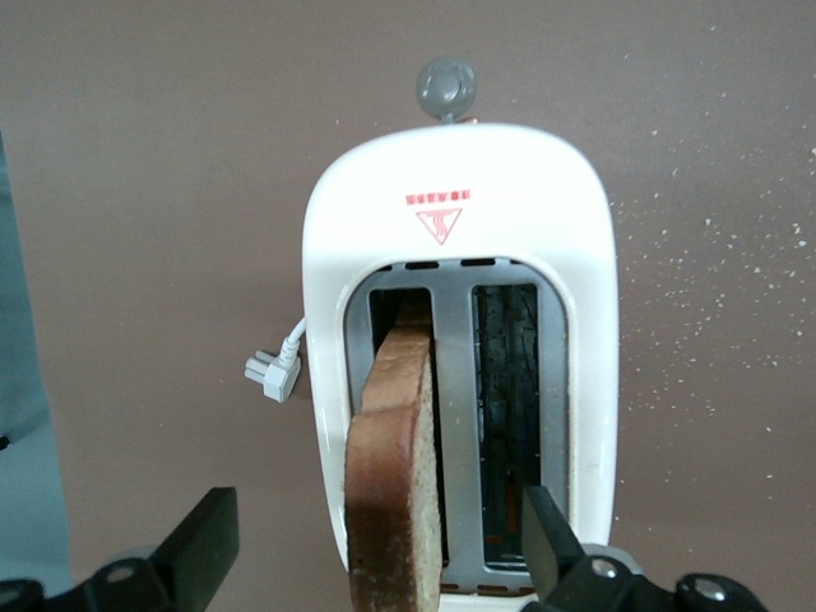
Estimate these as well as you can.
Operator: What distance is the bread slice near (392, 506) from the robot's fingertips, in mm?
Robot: 29
